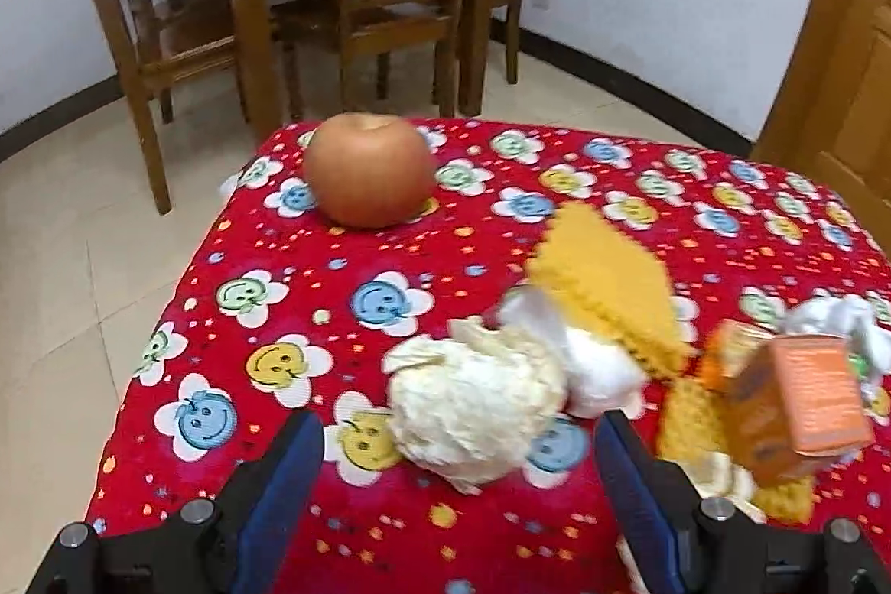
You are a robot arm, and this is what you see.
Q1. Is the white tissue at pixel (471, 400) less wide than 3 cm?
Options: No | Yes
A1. No

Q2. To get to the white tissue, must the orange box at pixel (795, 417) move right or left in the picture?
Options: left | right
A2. left

